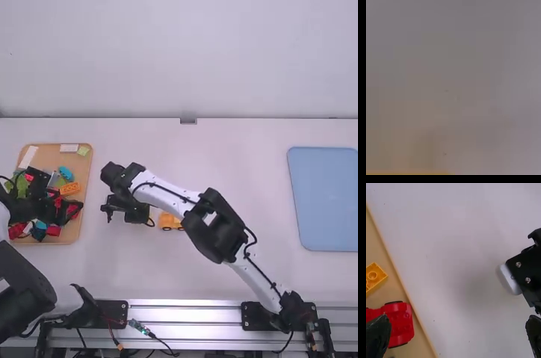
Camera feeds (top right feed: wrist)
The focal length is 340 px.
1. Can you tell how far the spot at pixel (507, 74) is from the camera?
0.116 m
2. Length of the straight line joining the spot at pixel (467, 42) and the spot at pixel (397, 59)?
0.023 m
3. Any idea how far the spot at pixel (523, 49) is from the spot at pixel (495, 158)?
0.041 m
